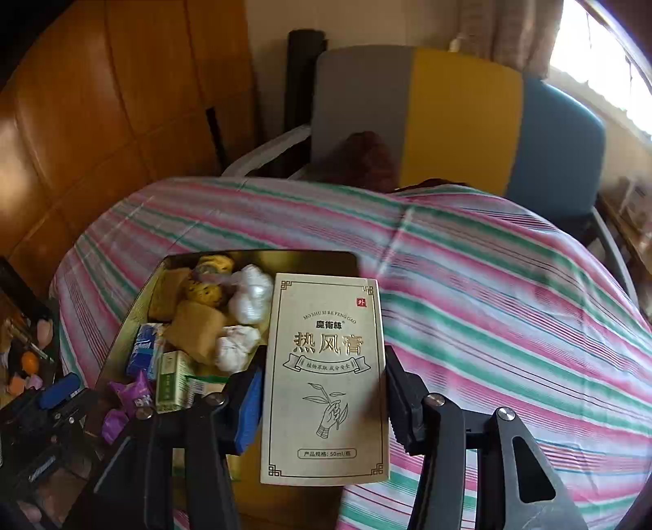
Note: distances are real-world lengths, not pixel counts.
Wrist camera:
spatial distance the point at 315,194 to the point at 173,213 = 13.4 in.
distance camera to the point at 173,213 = 19.5 in.
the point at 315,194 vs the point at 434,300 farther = The point at 315,194.
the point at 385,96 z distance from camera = 26.2 in.
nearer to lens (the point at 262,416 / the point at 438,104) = The point at 262,416.
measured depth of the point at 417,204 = 15.4 in.
